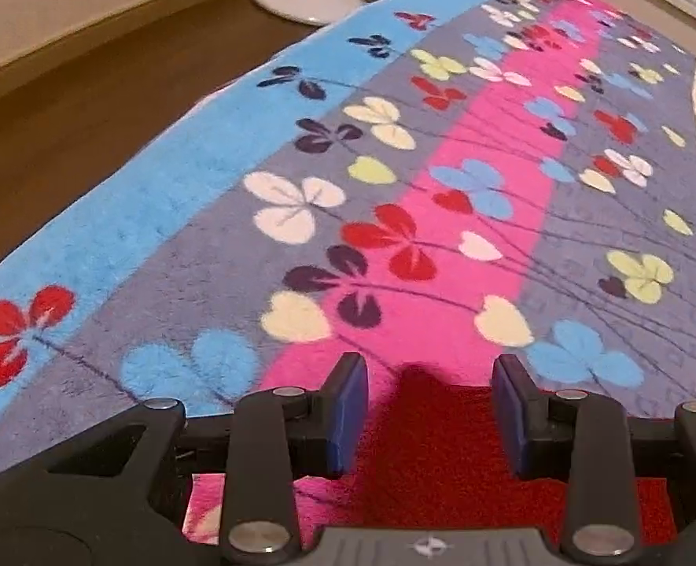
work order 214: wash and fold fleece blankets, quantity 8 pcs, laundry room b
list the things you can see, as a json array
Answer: ["black gripper", "patterned fabric", "dark red fuzzy area", "brown wood floor", "white object with a curved edge"]
Where along the depth axis is the point @ (530, 139), counting from the camera, in centimeters? Number only.
Answer: 57.0
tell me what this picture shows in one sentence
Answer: a black two-fingered gripper is held over a soft, colorful fabric with leaf and heart patterns, with a brown wood floor off to the side.
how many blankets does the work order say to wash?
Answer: 8 pcs
Depth reading at the spot at pixel (617, 187), in centimeters? Number only.
Answer: 56.1
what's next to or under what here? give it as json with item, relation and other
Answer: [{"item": "patterned fabric", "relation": "under", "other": "gripper"}, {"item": "brown wood floor", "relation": "next to", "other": "patterned fabric"}]
Tell me the distance from the viewpoint to the spot at pixel (604, 235). In centimeters, please. Number only.
Answer: 49.0
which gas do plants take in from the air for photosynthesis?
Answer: carbon dioxide
The spot at pixel (452, 392) vs the spot at pixel (82, 23): is the first one farther from the camera? True or false?
Answer: false
